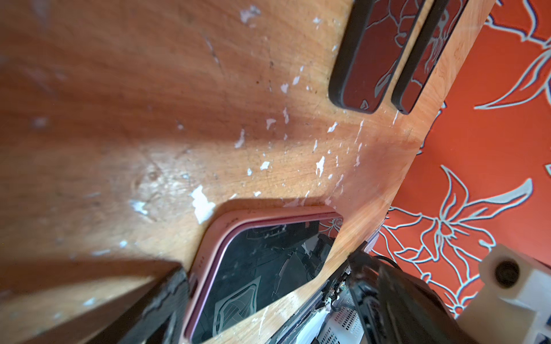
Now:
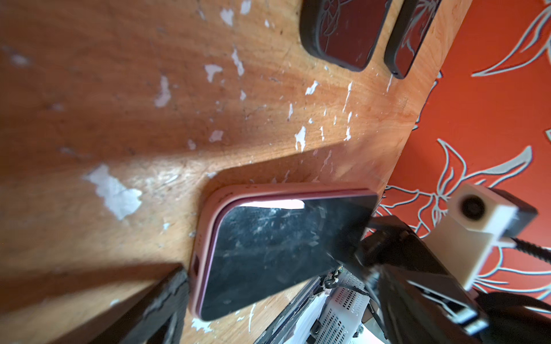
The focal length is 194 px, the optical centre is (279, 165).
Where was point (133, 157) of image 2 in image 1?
[216, 181]
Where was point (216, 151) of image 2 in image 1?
[263, 176]
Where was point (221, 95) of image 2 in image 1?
[272, 138]
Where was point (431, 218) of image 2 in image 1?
[434, 242]
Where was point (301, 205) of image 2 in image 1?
moved
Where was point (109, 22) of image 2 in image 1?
[223, 101]
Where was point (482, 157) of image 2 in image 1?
[484, 186]
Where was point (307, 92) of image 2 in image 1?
[329, 130]
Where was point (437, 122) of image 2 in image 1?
[440, 149]
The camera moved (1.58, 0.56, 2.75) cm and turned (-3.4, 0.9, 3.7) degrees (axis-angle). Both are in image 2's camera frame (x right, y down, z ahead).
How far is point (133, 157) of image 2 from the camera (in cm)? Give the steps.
In image 1: (216, 181)
Lens distortion: small
Without the rotation = (216, 181) rotated by (3.4, -0.9, -3.7) degrees = (214, 174)
Shift in x = 214 − 133 = 81 px
Pixels from centre = 214 − 279 = -65 px
Depth = (focal length × move right − pixels from centre × move ahead) / shift = (194 × 1.58 − (-65) × 2.75) / 81 = (306.52 − (-178.75)) / 81 = 485.27 / 81 = 6.0 cm
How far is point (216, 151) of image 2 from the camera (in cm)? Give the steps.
In image 1: (263, 176)
Lens distortion: small
Without the rotation = (263, 176) rotated by (3.4, -0.9, -3.7) degrees = (260, 166)
Shift in x = 260 − 216 = 44 px
Pixels from centre = 260 − 279 = -19 px
Depth = (focal length × move right − pixels from centre × move ahead) / shift = (194 × 1.58 − (-19) × 2.75) / 44 = (306.52 − (-52.25)) / 44 = 358.77 / 44 = 8.2 cm
